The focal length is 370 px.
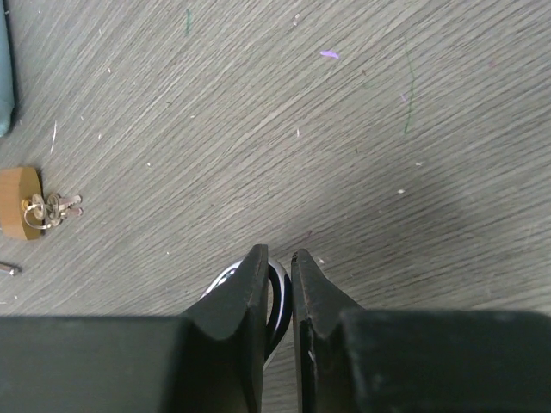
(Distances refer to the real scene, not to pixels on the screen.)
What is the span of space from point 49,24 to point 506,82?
0.30 metres

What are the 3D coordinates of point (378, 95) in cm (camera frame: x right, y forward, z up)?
(3.9, 14.0, 4.2)

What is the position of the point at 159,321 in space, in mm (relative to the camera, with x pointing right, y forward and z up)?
(-11, 35, -11)

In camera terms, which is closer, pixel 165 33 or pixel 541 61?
pixel 541 61

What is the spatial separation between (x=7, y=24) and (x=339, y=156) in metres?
0.32

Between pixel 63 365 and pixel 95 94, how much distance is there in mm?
252

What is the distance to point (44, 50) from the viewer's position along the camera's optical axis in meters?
0.28

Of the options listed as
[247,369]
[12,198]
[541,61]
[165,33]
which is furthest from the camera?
[12,198]

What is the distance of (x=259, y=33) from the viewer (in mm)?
170

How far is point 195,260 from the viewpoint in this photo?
0.20 m

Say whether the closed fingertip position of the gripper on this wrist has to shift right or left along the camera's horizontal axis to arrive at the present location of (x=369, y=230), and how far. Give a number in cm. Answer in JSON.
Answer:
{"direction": "right", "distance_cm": 3.5}

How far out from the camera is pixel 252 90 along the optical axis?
0.17 meters

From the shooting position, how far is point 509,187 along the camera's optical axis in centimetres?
11.7

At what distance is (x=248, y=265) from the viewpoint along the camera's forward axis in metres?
0.12

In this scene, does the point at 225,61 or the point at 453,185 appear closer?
the point at 453,185

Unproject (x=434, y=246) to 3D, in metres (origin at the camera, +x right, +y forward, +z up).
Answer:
(0.057, 0.131, -0.014)

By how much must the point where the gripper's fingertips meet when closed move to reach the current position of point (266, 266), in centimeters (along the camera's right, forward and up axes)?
(-0.4, -2.4, 0.0)

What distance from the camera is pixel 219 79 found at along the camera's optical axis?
18.5cm

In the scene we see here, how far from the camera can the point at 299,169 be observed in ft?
0.53

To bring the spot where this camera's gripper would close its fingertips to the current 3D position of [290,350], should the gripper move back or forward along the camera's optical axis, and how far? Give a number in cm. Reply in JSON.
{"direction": "forward", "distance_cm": 2.0}

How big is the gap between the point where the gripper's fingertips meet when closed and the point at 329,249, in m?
0.02

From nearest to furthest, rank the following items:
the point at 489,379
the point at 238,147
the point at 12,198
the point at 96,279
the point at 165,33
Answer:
the point at 489,379 → the point at 238,147 → the point at 165,33 → the point at 96,279 → the point at 12,198

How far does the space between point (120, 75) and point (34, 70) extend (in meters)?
0.11

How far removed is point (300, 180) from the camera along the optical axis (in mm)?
161

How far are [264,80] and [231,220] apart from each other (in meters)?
0.07

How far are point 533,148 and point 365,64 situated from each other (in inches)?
2.58

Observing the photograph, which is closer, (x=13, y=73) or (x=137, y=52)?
(x=137, y=52)
